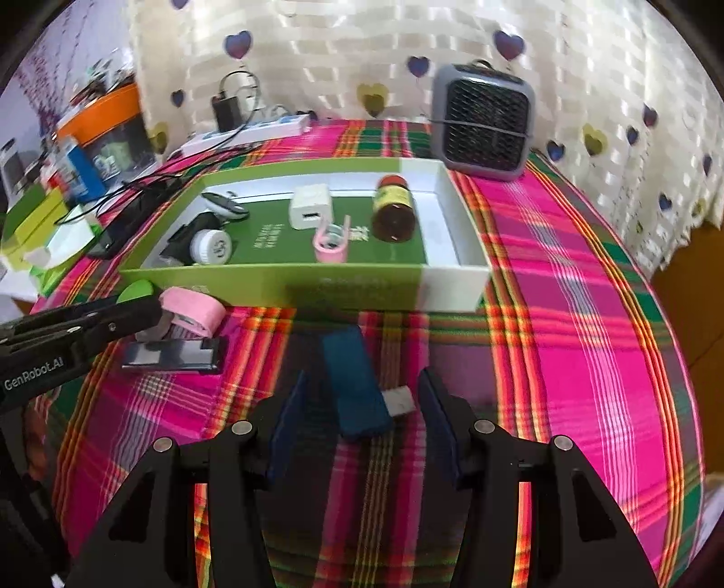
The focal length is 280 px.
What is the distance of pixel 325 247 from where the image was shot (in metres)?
0.17

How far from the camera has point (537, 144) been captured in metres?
0.41

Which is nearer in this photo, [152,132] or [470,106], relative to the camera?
[470,106]

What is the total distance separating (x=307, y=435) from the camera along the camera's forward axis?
11.5cm

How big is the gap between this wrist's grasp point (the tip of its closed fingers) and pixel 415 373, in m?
0.03

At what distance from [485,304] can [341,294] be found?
0.09 metres

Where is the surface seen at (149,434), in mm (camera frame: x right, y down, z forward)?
(-115, 72, 107)

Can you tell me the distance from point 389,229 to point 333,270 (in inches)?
2.79

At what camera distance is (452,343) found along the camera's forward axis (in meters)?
0.14

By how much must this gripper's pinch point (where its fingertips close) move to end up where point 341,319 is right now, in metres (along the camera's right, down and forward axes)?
(-0.011, -0.028, 0.027)

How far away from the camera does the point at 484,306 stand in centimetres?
15.8

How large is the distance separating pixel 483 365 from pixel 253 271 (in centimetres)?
12.9

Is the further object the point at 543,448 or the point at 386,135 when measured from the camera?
the point at 386,135

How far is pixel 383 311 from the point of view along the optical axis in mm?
158

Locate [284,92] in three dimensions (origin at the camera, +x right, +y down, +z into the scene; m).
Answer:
(-0.149, -0.415, 0.419)

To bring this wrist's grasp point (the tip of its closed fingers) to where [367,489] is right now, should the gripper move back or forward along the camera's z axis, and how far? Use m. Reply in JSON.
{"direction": "back", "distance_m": 0.031}

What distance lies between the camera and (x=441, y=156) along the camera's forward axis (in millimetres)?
268

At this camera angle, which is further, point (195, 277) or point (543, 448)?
point (195, 277)

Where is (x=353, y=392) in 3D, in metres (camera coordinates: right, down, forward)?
(-0.003, 0.039, 0.116)

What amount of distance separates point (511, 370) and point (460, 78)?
0.27m

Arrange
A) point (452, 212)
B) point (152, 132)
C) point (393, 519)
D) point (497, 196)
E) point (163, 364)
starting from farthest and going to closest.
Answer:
point (152, 132)
point (497, 196)
point (452, 212)
point (163, 364)
point (393, 519)

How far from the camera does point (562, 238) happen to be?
0.21m

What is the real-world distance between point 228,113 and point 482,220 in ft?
1.54

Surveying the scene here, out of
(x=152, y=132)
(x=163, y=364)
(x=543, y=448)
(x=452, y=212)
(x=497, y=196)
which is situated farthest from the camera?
(x=152, y=132)

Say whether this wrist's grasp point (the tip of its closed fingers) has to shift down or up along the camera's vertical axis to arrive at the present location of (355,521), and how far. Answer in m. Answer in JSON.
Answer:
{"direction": "down", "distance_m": 0.053}

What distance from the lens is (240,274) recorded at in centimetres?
13.8

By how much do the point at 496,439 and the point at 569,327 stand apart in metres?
0.13
